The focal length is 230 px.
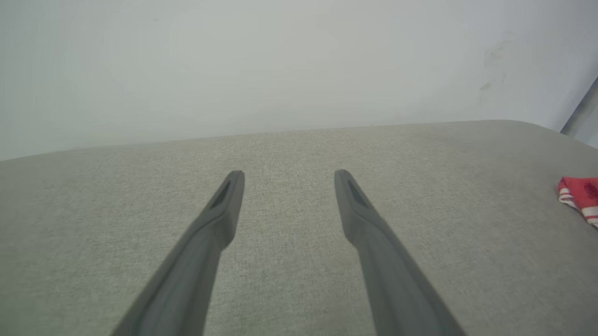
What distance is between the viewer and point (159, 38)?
445 mm

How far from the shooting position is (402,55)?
561 mm

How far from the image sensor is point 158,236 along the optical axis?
198 mm

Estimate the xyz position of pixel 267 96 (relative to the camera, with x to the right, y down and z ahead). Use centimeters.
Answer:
(-7.5, -15.2, 54.7)

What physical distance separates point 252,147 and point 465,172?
0.291 meters

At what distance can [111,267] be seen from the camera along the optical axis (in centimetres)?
17.2

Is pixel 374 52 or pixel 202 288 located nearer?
pixel 202 288

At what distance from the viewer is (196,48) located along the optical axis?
46.7 centimetres

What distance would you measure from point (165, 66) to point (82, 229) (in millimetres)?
387

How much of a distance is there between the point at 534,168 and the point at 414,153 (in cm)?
17.0

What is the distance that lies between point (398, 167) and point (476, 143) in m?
0.179

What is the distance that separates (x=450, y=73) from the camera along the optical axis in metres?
0.614

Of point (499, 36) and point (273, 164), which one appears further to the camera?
point (499, 36)

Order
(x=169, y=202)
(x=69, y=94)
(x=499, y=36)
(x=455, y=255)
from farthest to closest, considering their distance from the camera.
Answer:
1. (x=499, y=36)
2. (x=69, y=94)
3. (x=169, y=202)
4. (x=455, y=255)

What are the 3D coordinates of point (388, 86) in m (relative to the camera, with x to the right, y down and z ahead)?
(0.234, -0.192, 0.597)

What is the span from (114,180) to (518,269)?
41.7 centimetres

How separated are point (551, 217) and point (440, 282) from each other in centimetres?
17.5

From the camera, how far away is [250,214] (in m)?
0.223

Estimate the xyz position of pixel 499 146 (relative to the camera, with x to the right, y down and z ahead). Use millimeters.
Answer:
(326, -21, 363)

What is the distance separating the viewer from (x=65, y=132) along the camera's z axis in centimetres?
50.4

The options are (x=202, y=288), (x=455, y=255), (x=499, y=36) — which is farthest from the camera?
(x=499, y=36)

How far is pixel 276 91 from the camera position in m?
0.545

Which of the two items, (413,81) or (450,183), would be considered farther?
(413,81)
